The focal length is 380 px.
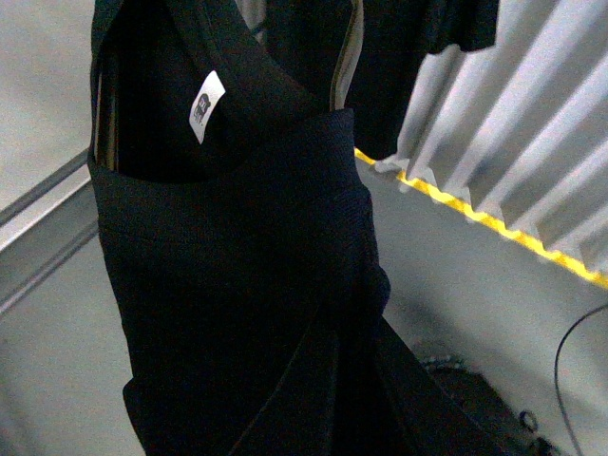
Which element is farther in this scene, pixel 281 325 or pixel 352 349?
pixel 281 325

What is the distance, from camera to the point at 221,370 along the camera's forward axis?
0.12 m

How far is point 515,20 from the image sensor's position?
95.2cm

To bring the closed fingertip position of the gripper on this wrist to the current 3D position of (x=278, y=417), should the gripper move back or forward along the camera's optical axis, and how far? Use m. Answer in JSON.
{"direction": "back", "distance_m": 0.042}

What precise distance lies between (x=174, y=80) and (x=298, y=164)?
0.09 m

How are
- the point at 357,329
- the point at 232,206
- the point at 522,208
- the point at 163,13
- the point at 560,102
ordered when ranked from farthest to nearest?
the point at 522,208 > the point at 560,102 > the point at 163,13 > the point at 232,206 > the point at 357,329

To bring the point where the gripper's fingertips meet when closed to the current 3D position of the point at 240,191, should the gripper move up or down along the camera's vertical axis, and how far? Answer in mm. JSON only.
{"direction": "up", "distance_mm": 30}

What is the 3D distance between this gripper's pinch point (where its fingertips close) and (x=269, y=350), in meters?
0.03

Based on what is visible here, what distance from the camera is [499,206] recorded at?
1.51 metres

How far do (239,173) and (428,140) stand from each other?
136.9 cm

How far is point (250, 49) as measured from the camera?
12.7cm

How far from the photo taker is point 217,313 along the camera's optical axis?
12.3cm

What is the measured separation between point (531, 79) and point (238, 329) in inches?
47.71

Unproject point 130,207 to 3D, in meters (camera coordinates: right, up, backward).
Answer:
(-0.060, 0.009, -0.131)

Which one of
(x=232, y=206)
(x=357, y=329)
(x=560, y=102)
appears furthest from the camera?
(x=560, y=102)

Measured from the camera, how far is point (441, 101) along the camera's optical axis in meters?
1.19

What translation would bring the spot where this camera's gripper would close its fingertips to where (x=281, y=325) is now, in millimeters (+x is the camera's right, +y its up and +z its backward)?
(-17, -8, -9)

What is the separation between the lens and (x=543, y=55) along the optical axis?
0.97m

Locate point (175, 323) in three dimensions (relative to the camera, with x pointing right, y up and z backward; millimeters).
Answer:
(-45, -32, -133)

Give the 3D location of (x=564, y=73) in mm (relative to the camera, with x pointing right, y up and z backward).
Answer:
(688, 421, -989)

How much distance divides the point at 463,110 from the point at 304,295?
4.286 feet

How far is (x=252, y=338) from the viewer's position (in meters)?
0.12

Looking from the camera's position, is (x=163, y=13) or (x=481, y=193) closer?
(x=163, y=13)

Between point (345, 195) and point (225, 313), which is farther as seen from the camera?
point (225, 313)

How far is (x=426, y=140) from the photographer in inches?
53.11

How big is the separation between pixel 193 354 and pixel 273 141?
8.0 cm

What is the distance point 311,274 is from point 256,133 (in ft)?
0.19
